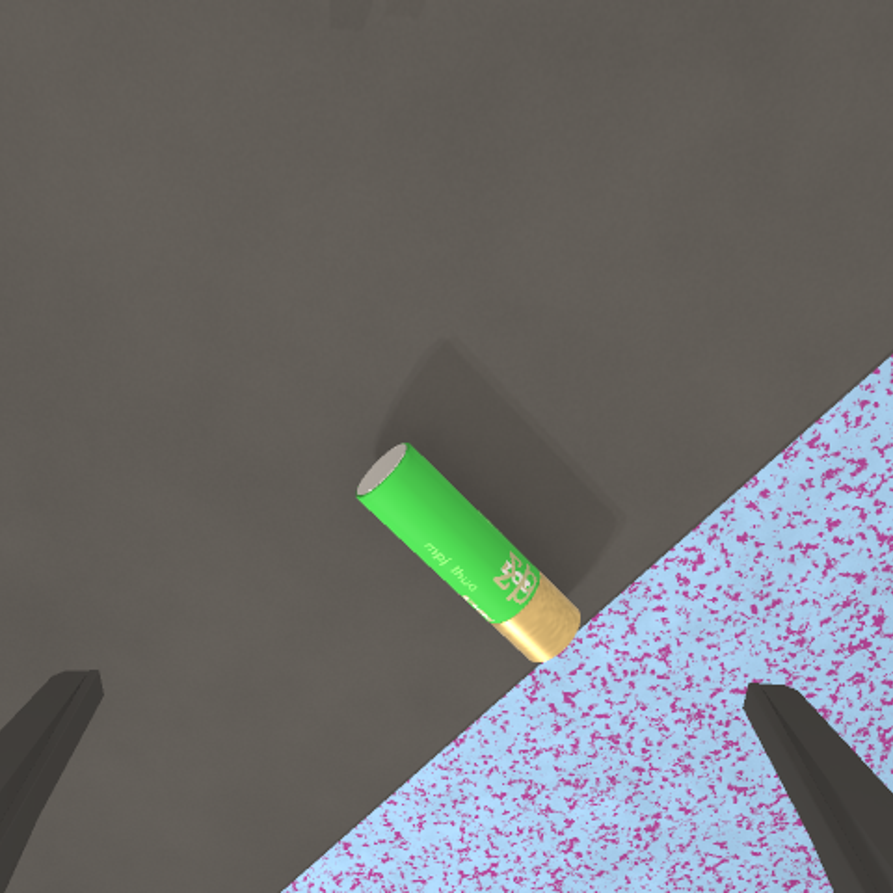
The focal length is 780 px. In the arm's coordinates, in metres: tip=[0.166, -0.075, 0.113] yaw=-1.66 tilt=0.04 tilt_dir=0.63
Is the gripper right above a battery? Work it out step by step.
Battery: at (469, 553)
Where the gripper would land: (425, 548)
Error right in the image ≈ 0.008 m
Error up in the image ≈ -0.001 m
Image right, in the arm's axes = (cos(yaw), sin(yaw)) = (cos(-1.66), sin(-1.66)) = (-0.089, -0.996)
Image up, in the arm's axes = (-sin(yaw), cos(yaw)) = (0.996, -0.089)
Move = error right × image right + error up × image up = 0.008 × (-0.089, -0.996) + (-0.001) × (0.996, -0.089) = (-0.002, -0.008) m
New position = tip + move = (0.166, -0.075) + (-0.002, -0.008) = (0.164, -0.083) m
Distance to move = √((-0.002)² + (-0.008)²) = 0.008 m
Lined up (within 0.02 m)? 0.008 < 0.02, so yes
